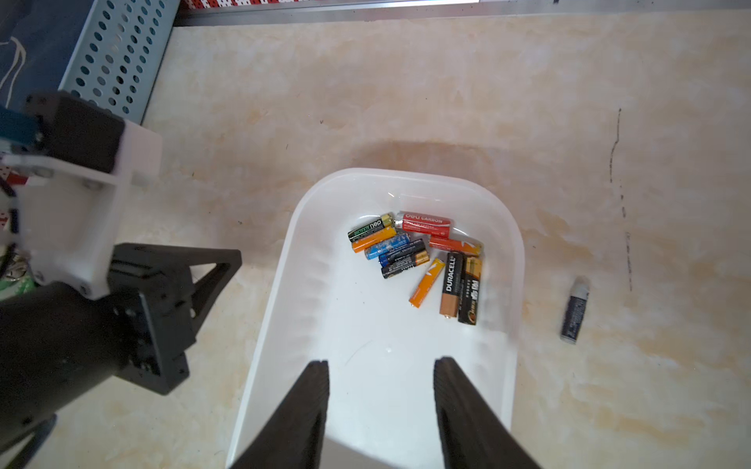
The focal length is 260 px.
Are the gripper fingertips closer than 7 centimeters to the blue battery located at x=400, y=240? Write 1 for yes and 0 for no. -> 0
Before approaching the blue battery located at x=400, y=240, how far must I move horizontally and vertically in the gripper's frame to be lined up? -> 1.9 centimeters right, 2.5 centimeters down
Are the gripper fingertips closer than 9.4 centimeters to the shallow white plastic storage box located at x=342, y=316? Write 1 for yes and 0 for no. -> 0
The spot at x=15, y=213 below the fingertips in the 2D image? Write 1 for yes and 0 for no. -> 0
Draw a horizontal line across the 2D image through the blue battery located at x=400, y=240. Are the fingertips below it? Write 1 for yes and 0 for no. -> 1
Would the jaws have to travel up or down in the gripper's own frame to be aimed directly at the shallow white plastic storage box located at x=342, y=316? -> down
